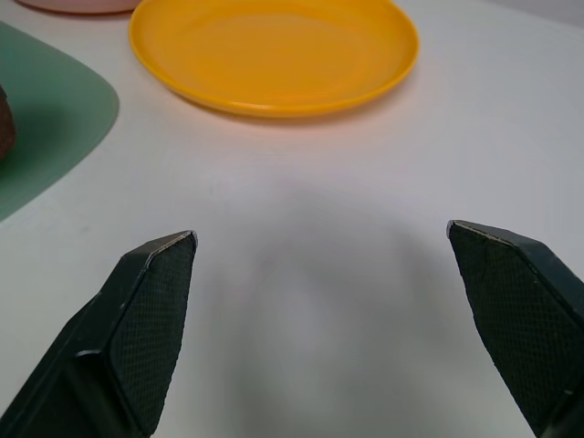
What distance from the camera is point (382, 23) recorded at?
293 millimetres

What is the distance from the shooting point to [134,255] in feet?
0.25

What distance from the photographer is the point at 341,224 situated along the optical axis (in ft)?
0.57

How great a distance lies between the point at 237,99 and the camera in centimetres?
23.2

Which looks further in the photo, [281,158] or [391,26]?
[391,26]

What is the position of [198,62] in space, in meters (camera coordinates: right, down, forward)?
(-0.063, -0.111, 0.254)

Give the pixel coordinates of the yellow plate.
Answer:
[274, 50]

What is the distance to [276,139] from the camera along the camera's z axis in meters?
0.21

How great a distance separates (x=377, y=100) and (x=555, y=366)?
8.32 inches

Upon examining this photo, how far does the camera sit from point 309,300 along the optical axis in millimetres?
146

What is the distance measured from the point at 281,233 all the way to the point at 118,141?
0.11 m

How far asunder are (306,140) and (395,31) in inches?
5.71

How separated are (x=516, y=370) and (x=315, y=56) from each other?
255 millimetres

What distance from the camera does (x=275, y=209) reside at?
17.9 cm

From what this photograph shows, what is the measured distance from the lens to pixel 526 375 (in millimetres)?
69

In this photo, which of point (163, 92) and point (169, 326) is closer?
point (169, 326)

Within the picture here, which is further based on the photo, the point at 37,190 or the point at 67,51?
the point at 67,51

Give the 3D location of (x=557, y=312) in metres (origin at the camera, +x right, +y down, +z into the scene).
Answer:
(0.047, 0.016, 0.062)
